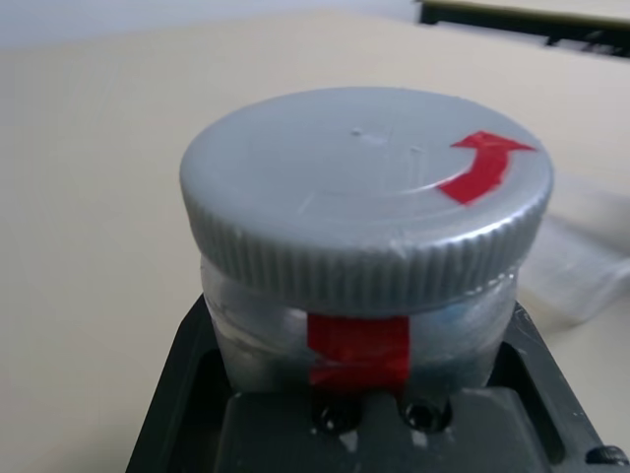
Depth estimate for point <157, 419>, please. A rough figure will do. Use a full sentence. In camera coordinates, point <157, 419> has a depth of 7 centimeters.
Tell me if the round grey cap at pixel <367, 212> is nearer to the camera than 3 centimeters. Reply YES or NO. NO
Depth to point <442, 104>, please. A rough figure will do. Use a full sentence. In this image, the depth of point <442, 104> is roughly 8 centimeters.
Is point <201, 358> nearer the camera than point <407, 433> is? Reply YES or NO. NO
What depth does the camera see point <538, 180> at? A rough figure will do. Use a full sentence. From where the picture was taken, point <538, 180> is about 6 centimeters away.
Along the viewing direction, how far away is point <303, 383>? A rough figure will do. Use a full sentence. From the lens, point <303, 383> is about 6 centimeters away.
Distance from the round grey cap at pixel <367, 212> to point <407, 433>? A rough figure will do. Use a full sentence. Taking depth into account, point <407, 433> and the round grey cap at pixel <367, 212> are 3 centimeters apart.
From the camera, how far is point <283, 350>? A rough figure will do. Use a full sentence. Point <283, 350> has a depth from the camera of 6 centimeters.
